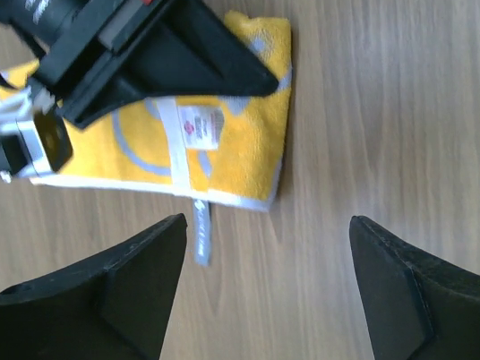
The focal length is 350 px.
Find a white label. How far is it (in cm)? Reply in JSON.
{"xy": [201, 122], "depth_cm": 24.7}
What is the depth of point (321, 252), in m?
0.245
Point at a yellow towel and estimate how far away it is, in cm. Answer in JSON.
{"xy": [138, 149], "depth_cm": 28.8}
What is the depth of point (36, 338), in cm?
6.2
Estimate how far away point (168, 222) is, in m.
0.136
